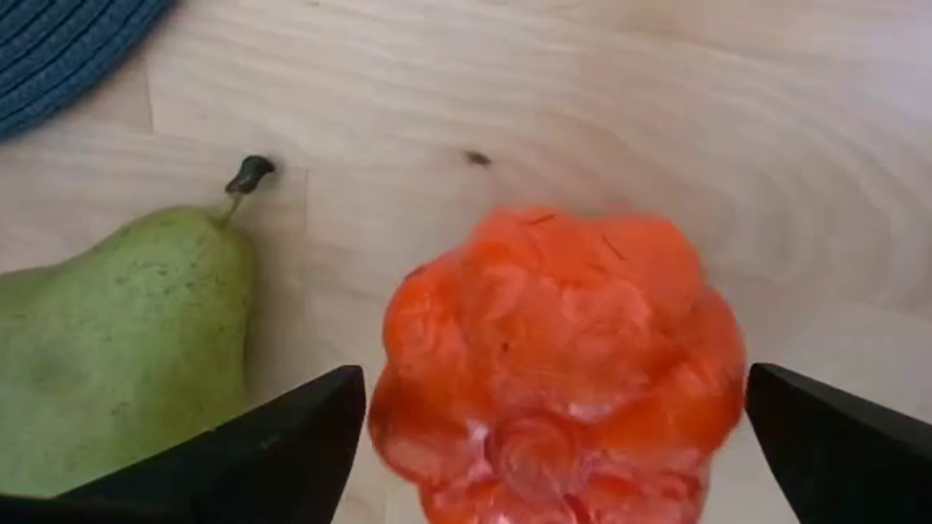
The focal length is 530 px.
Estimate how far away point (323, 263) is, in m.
0.15
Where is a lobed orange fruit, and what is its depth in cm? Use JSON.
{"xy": [554, 386], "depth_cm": 8.9}
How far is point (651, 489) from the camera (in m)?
0.10
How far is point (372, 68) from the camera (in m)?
0.13
